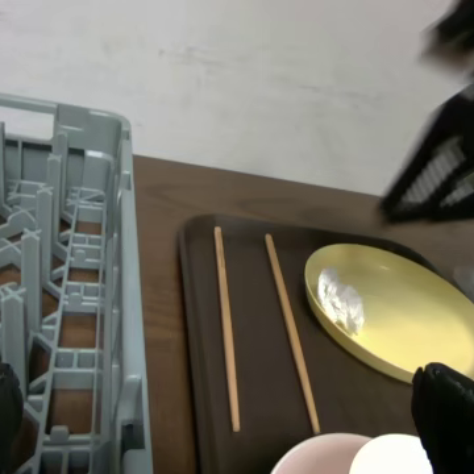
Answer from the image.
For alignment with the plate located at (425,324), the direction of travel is right.
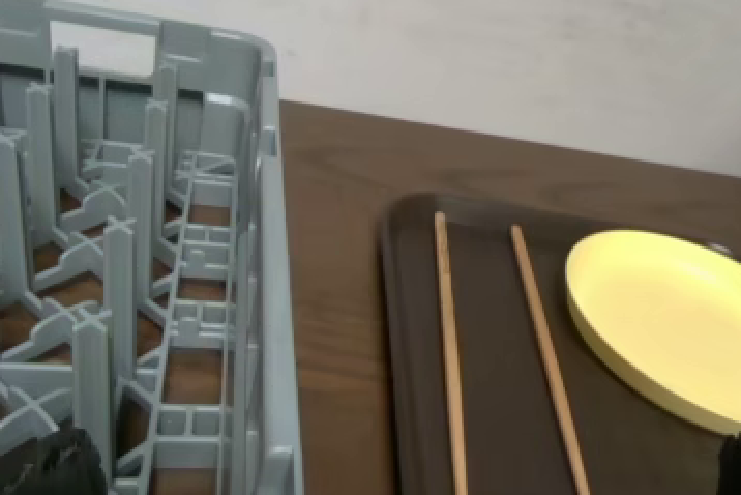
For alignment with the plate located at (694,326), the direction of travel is right.
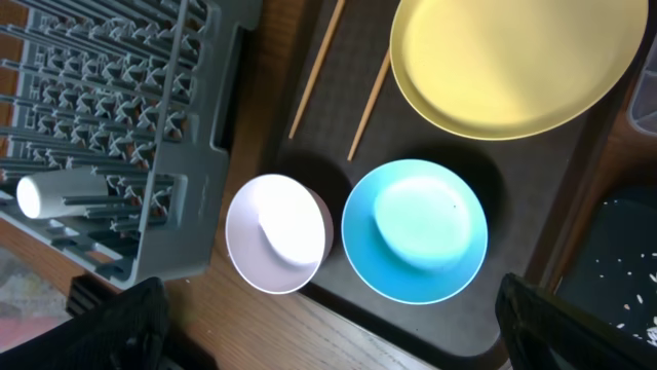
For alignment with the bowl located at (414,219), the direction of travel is right.
